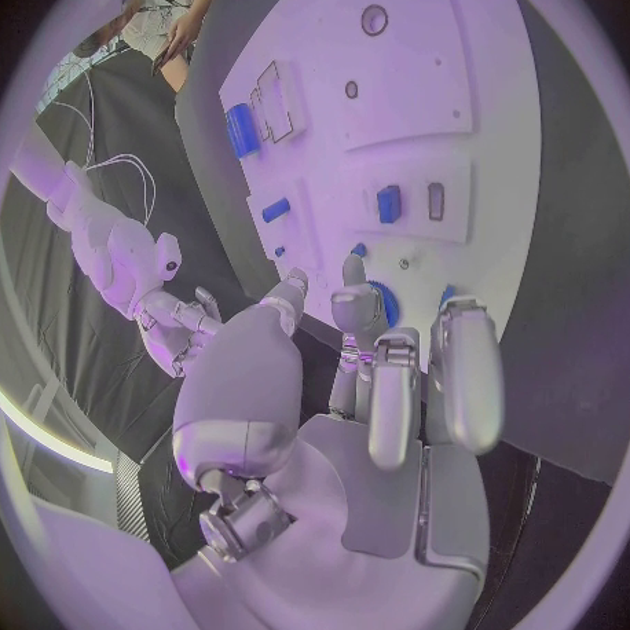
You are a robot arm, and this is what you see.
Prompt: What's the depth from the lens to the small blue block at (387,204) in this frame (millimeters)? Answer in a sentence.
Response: It's about 130 mm away.

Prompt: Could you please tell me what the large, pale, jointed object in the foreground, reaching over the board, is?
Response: It is a robotic hand with jointed fingers.

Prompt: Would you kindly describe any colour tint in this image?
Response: A purple or pinkish tint

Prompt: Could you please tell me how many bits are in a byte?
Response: Eight bits

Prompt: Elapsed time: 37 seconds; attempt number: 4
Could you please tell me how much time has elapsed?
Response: The elapsed time is 37 seconds.

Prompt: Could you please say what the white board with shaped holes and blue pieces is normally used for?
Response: It is normally used for practising or testing fitting pieces into matching holes.

